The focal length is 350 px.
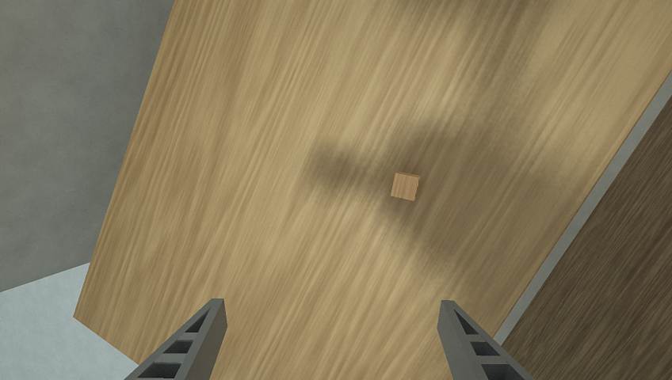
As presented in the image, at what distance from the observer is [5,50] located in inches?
17.33

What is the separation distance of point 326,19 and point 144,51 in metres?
0.379

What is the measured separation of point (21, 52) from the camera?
1.498 ft

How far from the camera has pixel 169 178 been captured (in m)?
0.512

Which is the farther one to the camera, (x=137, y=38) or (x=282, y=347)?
(x=137, y=38)

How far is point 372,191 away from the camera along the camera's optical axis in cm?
43.4

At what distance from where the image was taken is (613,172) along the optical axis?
104.0 centimetres

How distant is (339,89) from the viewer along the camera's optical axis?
43.1 centimetres

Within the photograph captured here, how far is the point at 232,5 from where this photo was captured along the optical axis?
17.92 inches

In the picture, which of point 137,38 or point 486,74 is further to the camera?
point 137,38

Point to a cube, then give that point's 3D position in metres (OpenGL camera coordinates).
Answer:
(405, 185), at (0.078, 0.005, -0.396)

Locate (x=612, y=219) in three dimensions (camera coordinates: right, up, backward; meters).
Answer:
(0.740, -0.080, -0.947)

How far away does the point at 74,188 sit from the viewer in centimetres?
62.7

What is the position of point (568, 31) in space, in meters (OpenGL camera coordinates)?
(0.237, 0.162, -0.360)

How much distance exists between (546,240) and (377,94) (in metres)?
0.250

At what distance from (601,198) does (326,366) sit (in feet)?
3.322

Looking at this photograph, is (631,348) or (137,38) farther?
(631,348)

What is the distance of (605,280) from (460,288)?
660mm
